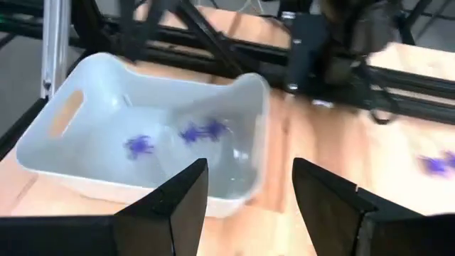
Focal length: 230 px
To be in line with the purple spider trinket near (138, 145), the fingertips should slide 0.123 m to the left.
Right now, the tiny purple spider-like decoration near (210, 131) is 0.185 m from the gripper tips.
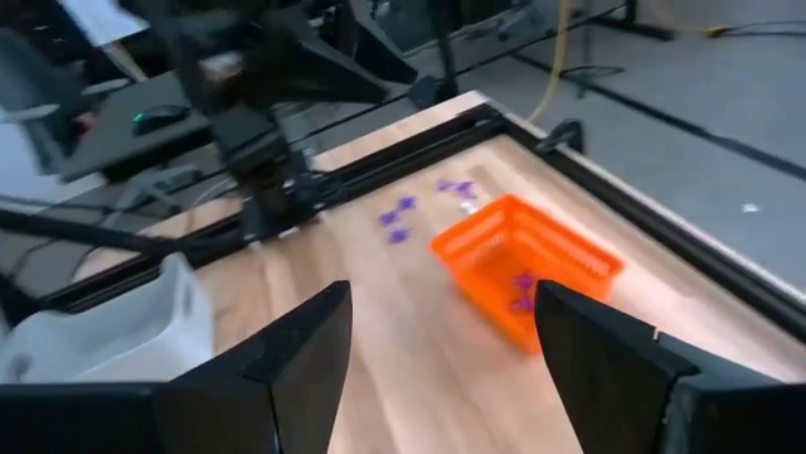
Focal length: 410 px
To be in line with the basket near (508, 244), the fingertips should slide 0.100 m to the right.
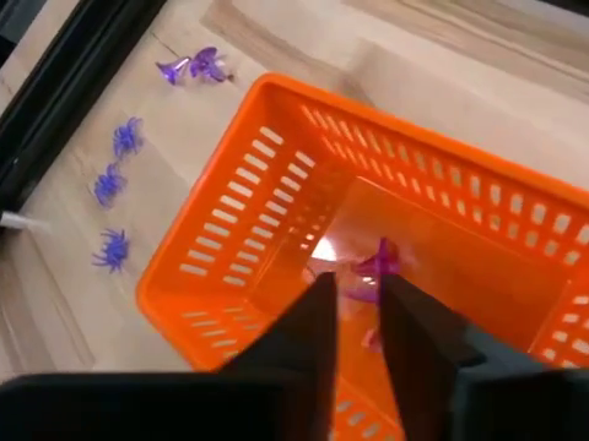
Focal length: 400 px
To be in line with the purple spider trinket near (113, 256), the fingertips should slide 0.152 m to the left.
